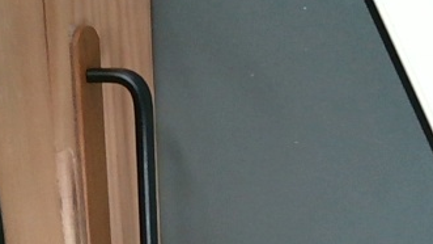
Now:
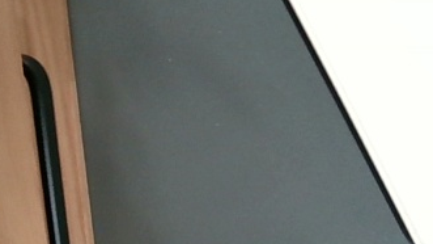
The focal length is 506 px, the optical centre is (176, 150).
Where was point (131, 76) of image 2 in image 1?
[211, 89]
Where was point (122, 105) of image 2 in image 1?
[199, 117]
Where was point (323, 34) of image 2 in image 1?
[415, 57]
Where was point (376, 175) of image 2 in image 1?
out of view
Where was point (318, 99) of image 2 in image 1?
[404, 122]
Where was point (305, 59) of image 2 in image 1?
[393, 82]
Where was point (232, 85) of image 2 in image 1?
[314, 104]
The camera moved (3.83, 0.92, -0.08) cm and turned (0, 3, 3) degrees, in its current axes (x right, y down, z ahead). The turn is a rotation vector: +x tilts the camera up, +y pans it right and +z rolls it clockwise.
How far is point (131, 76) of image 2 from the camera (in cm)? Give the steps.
Match in image 1: (211, 89)
Lens distortion: small
With the camera's turn undone = (211, 89) rotated by (0, -3, -3) degrees = (181, 88)
Parallax in x = 181 - 131 = 50 px
Pixels from centre = 181 - 176 = 5 px
Depth = (focal length * move right - pixels from centre * move ahead) / parallax = (506 * 3.83 - 5 * (-0.08)) / 50 = (1937.98 - (-0.4)) / 50 = 1938.38 / 50 = 38.8 cm
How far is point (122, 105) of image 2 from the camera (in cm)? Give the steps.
Match in image 1: (199, 117)
Lens distortion: small
With the camera's turn undone = (199, 117) rotated by (0, -3, -3) degrees = (171, 117)
Parallax in x = 171 - 122 = 49 px
Pixels from centre = 171 - 176 = -5 px
Depth = (focal length * move right - pixels from centre * move ahead) / parallax = (506 * 3.83 - (-5) * (-0.08)) / 49 = (1937.98 - 0.4) / 49 = 1937.58 / 49 = 39.5 cm
